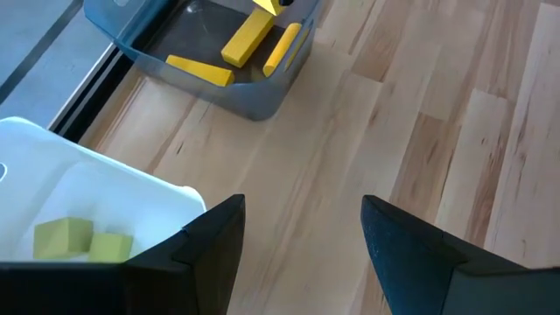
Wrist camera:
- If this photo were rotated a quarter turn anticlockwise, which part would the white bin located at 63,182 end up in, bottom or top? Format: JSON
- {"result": "bottom"}
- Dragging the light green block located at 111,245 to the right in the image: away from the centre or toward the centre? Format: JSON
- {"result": "toward the centre"}
